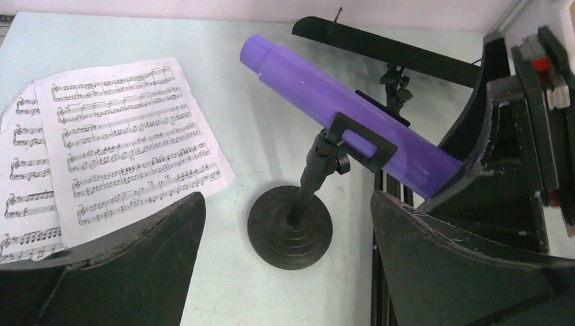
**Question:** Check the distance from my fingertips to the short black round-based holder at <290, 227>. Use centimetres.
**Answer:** approximately 22.2cm

